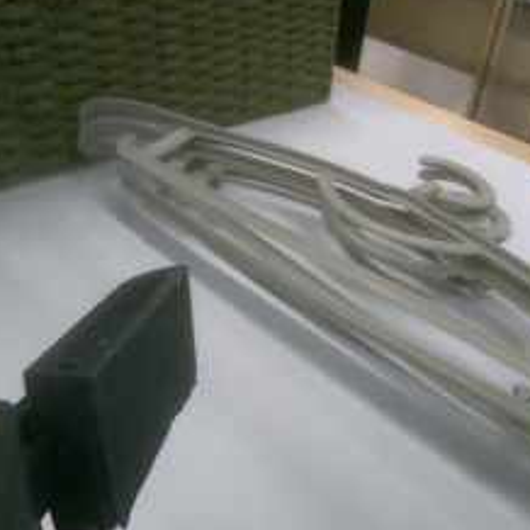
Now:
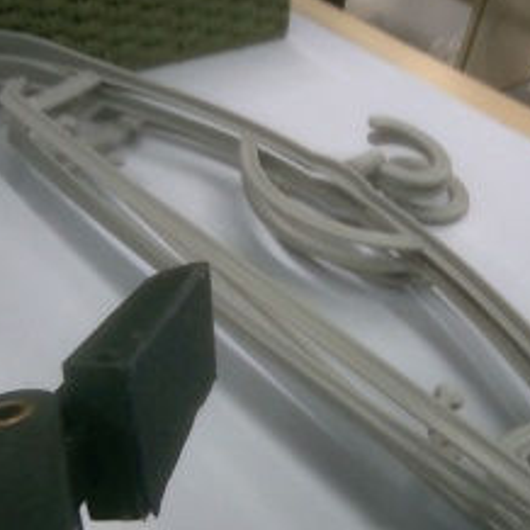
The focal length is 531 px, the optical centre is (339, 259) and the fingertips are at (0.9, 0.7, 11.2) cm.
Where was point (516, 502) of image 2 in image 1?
out of view
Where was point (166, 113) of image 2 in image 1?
[250, 159]
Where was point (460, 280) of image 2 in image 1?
[523, 277]
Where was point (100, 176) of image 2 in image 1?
[207, 207]
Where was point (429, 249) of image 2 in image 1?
[491, 254]
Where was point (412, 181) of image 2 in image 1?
[464, 204]
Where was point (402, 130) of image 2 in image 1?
[449, 166]
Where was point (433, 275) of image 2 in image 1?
[492, 278]
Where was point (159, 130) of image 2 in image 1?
[238, 176]
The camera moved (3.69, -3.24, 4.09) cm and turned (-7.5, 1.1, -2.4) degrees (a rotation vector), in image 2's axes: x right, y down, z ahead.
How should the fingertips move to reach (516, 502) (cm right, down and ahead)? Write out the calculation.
Same point in image 1: out of view, so can't triangulate
Estimated depth ≈ 17.3 cm
Right of the camera = (x − centre x) × depth ÷ focal length = (516 − 339) × 17.3 ÷ 531 = 5.8 cm
Down from the camera = (y − centre y) × depth ÷ focal length = (502 − 259) × 17.3 ÷ 531 = 7.9 cm
Offset = (right, down, depth) − fingertips = (5.8, 7.9, 17.3) − (0.9, 0.7, 11.2) = (4.9, 7.2, 6.1) cm
Between the fingers? no
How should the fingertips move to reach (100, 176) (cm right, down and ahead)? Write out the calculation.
Same point in image 1: (207, 207)
Lens distortion: small
Corrected for the turn = (207, 207) rotated by (7.5, -1.1, 2.4) degrees = (197, 129)
Disparity in x = 197 − 100 = 97 px
Pixels from centre = 197 − 339 = -142 px
Depth = (focal length × move right − pixels from centre × move ahead) ÷ disparity = (531 × 3.69 − (-142) × 4.09) ÷ 97 = (1959.39 − (-580.78)) ÷ 97 = 2540.17 ÷ 97 = 26.2 cm
Right of the camera = (x − centre x) × depth ÷ focal length = (100 − 339) × 26.2 ÷ 531 = -11.8 cm
Down from the camera = (y − centre y) × depth ÷ focal length = (176 − 259) × 26.2 ÷ 531 = -4.1 cm
Offset = (right, down, depth) − fingertips = (-11.8, -4.1, 26.2) − (0.9, 0.7, 11.2) = (-12.7, -4.8, 15.0) cm
Between the fingers? no
